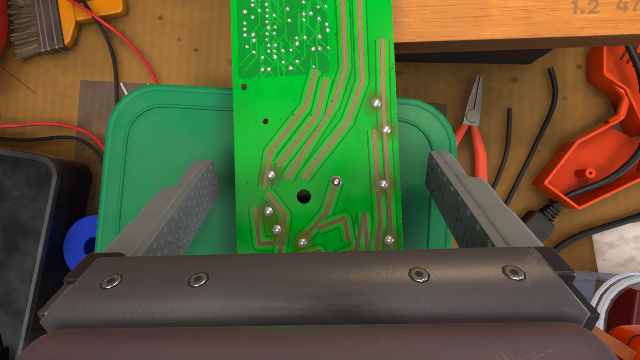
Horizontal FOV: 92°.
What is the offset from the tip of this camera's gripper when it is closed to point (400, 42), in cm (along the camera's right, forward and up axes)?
(4.4, 0.5, 7.1)

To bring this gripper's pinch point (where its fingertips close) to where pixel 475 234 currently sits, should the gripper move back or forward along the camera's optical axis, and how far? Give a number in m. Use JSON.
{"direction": "back", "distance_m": 0.056}

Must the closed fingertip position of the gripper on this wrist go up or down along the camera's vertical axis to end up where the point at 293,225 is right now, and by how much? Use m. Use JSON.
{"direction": "down", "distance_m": 0.027}

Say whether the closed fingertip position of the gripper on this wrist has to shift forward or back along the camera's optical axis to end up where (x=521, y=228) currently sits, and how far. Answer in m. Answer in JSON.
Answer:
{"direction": "back", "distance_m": 0.064}

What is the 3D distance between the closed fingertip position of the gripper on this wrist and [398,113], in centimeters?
6.1

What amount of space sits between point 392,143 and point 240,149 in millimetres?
76

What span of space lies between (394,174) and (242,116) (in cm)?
8.1

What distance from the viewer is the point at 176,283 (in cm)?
7.1

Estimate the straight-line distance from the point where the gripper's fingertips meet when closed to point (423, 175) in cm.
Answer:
6.3

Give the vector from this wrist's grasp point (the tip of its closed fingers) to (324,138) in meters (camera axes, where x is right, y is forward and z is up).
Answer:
(0.002, -0.010, 0.016)

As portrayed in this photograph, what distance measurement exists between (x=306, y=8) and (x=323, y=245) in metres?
0.120

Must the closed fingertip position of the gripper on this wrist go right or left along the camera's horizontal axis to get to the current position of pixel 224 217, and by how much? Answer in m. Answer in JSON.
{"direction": "left", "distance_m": 0.058}

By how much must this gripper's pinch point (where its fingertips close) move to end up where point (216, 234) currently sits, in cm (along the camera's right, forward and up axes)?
(-6.2, 2.1, -3.7)

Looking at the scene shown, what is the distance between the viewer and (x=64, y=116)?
287 millimetres

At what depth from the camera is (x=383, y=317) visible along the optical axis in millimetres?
61

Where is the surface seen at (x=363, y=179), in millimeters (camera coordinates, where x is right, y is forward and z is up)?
(21, 152, 0)

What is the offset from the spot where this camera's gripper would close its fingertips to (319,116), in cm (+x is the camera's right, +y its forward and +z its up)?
(0.0, -1.0, 2.7)

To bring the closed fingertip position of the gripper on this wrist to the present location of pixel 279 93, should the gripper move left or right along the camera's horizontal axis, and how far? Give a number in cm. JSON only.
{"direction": "left", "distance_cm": 2.1}

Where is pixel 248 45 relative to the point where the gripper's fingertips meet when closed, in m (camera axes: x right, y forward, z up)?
(-0.037, -0.007, 0.064)

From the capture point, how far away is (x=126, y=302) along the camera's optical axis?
6.7 centimetres
